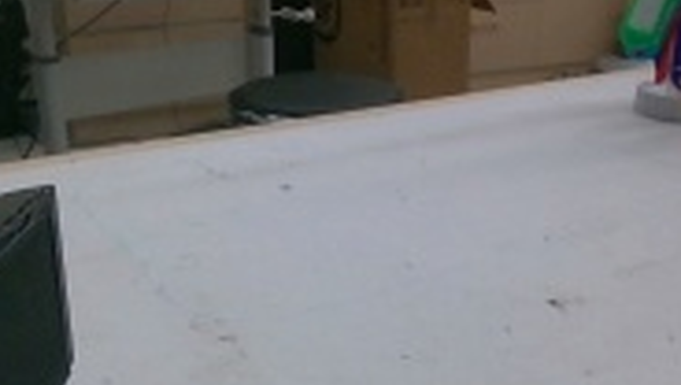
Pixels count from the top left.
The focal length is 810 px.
Tell me how far into the scene pixel (268, 57) sits, measured from the camera. Reply in plain English.
Answer: Somewhere near 6.7 feet.
What's the distance from my viewpoint to pixel (175, 94)? Reply in plain English.
Answer: Somewhere near 6.5 feet.
What's the camera's distance to pixel (534, 31)? Reply in plain English.
Answer: Approximately 9.1 feet.
From the camera, how far is pixel (571, 112)? Reply in plain English.
Answer: Looks like 1.9 feet.
Where along the depth axis is pixel (1, 1), counting from the camera? Reply in plain English.
Answer: It's about 6.2 feet away.
How far is pixel (138, 64) from where the picture was taken? Reply in plain English.
Answer: Roughly 6.3 feet from the viewpoint.
How far off is pixel (138, 42) from whoever took this picture? Reply in plain English.
Answer: Approximately 6.2 feet.
